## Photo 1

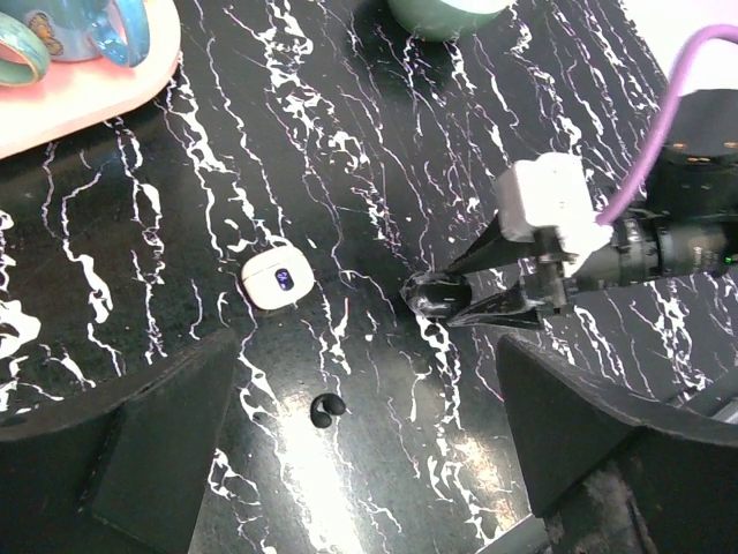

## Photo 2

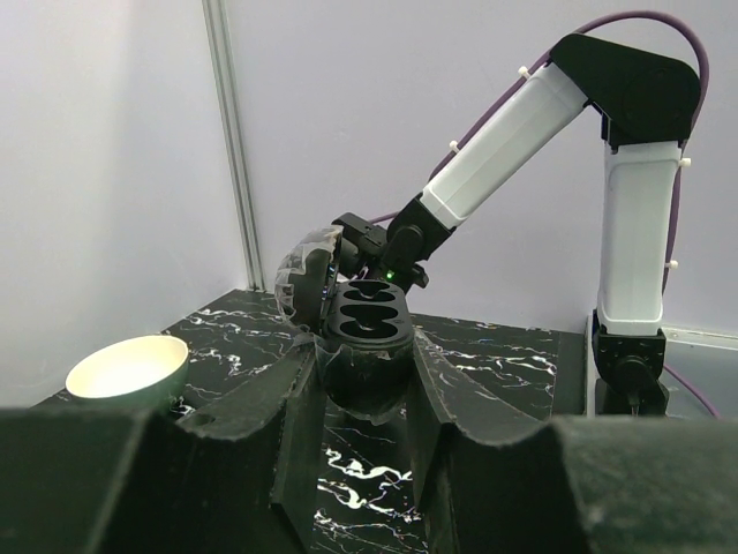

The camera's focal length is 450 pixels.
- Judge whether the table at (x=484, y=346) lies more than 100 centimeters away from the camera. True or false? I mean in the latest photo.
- False.
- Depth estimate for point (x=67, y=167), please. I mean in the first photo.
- 34.0 centimeters.
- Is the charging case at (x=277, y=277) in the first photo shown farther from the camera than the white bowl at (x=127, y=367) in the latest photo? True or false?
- False.
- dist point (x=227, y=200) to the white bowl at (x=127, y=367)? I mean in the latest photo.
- 45.9 centimeters.
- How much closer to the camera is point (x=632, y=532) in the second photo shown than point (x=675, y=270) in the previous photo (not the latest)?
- 26.5 centimeters.
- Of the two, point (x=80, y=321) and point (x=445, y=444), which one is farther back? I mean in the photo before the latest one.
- Point (x=445, y=444).
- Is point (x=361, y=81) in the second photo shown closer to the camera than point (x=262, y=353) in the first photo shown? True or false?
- False.
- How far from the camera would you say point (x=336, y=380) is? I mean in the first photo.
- 36.6 centimeters.
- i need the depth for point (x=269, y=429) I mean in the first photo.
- 33.6 centimeters.
